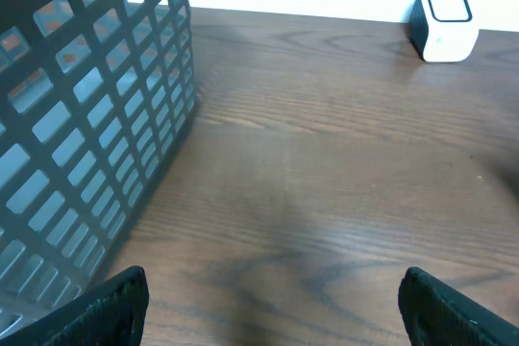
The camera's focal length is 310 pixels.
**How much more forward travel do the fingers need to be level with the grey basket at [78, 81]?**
Approximately 5.1 inches.

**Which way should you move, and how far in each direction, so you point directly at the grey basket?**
Needs 4.8 inches left and 1.5 inches up to point at the grey basket.

